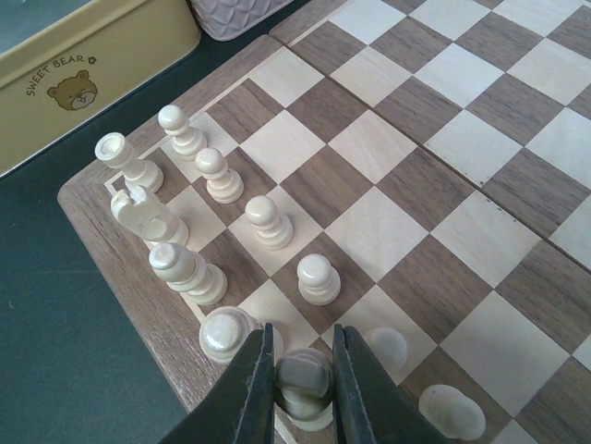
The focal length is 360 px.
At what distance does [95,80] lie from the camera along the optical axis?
0.708ft

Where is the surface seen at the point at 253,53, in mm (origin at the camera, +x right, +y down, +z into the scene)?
(-21, -94, 198)

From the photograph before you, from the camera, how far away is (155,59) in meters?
0.229

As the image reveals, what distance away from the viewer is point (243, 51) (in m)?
0.200

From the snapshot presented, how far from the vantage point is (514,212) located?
0.142m

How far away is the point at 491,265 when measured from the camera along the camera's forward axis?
0.136 metres

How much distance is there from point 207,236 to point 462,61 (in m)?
0.149

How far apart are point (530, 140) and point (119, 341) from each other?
206mm

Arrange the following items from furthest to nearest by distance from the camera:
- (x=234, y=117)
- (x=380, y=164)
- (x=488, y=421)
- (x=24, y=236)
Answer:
(x=24, y=236), (x=234, y=117), (x=380, y=164), (x=488, y=421)

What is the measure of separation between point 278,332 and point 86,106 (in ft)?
0.620

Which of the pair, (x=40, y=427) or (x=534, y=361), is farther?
(x=40, y=427)

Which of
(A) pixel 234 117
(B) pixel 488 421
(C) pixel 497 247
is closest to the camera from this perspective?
(B) pixel 488 421

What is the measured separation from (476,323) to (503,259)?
0.089ft

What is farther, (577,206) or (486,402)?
(577,206)

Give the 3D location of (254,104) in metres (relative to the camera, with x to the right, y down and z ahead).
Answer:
(-0.019, -0.060, 0.184)

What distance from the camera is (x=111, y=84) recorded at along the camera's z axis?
0.223 meters

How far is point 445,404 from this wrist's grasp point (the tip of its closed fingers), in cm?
4.7

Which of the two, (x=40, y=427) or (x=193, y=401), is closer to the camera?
(x=193, y=401)

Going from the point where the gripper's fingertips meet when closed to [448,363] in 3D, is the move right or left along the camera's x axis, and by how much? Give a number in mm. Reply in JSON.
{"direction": "right", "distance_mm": 52}

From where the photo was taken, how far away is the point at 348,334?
8.5cm

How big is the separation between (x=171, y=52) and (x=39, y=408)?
210 millimetres

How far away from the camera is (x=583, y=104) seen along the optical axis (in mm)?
157

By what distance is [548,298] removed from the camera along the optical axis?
12.8 centimetres

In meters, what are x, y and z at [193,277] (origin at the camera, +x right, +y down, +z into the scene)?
(-0.034, 0.019, 0.125)

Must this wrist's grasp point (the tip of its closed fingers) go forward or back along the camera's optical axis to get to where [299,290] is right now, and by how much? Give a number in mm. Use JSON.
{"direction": "forward", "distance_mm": 41}

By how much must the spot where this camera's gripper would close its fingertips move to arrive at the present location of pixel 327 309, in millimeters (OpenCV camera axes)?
(11, 0, 44)

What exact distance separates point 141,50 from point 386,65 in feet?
0.482
